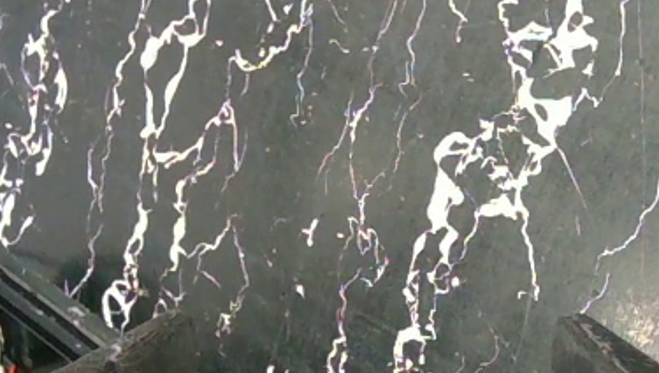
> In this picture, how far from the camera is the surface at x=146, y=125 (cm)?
50.0 cm from the camera.
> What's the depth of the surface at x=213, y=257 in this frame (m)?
It's 0.474 m away.
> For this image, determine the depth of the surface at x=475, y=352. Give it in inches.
It's roughly 14.8 in from the lens.
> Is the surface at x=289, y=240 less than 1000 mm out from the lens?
yes
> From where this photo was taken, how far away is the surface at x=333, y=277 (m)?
I'd estimate 0.425 m.
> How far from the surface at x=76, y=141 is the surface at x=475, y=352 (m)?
Roughly 0.315 m.
